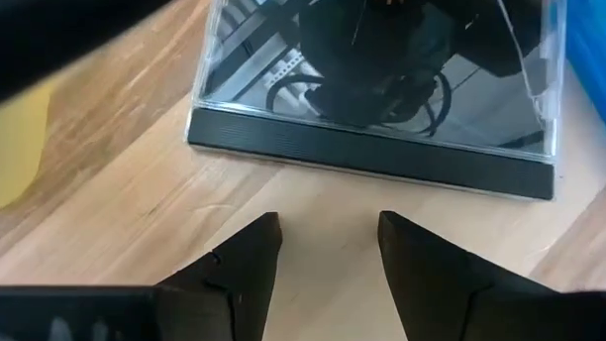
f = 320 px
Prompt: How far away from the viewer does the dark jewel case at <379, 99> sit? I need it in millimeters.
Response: It's about 117 millimeters away.

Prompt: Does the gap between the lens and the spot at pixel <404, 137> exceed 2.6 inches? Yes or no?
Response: yes

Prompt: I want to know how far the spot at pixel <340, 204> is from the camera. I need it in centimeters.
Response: Somewhere near 11.3 centimeters.

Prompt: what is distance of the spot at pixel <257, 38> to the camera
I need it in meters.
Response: Close to 0.119 meters.

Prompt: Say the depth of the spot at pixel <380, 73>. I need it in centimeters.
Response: About 11.8 centimeters from the camera.

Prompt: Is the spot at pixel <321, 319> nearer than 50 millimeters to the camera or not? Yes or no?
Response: no

